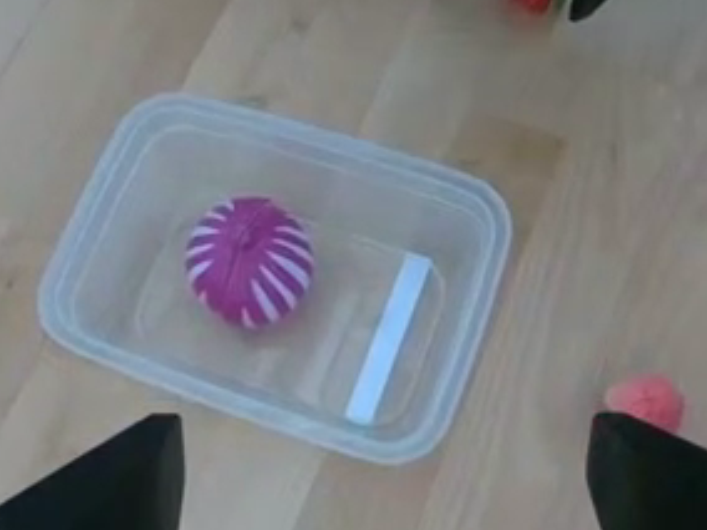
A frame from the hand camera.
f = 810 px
(1) Quick one: the spot at (123,85) or the pink-and-purple striped ball at (252,262), which is farther out from the camera?
Solution: the spot at (123,85)
(2) Need depth of the spot at (514,80) from the camera. [inches]
Solution: about 16.0 inches
(3) Could you estimate how far the spot at (6,217) is from the camera? [inches]
Solution: about 15.5 inches
(4) What's the depth of the spot at (561,297) in this frame? [inches]
Solution: about 14.4 inches
(5) Between the pink-and-purple striped ball at (252,262) and the spot at (491,90), what's the distance? [inches]
Solution: about 6.2 inches
(6) depth of the spot at (250,232)
[inches]
Solution: about 13.1 inches
(7) Guess how far the spot at (566,180) is from the lens. [inches]
Solution: about 15.2 inches
